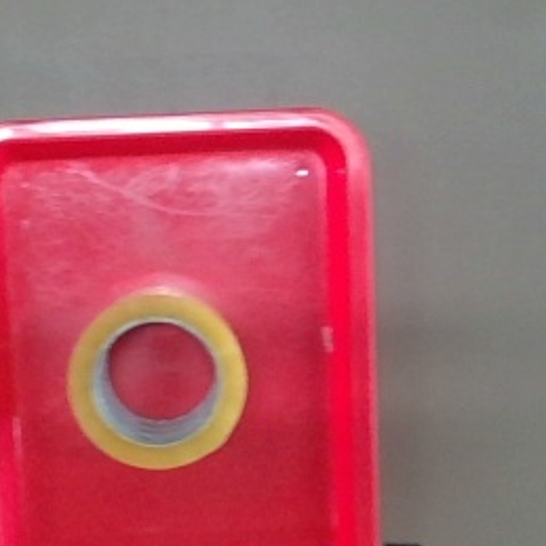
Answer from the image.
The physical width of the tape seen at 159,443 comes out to 111 mm.
